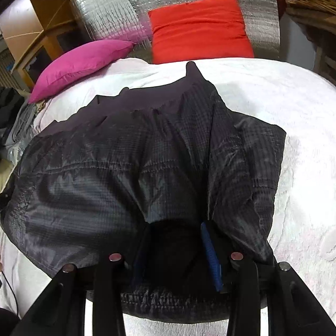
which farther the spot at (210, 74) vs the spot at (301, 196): spot at (210, 74)
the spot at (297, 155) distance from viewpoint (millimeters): 146
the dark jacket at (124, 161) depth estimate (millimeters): 135
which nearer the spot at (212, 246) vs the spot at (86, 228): spot at (212, 246)
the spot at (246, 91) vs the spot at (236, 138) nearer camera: spot at (236, 138)
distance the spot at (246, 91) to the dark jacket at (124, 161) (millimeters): 248
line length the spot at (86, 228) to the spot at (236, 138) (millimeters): 142
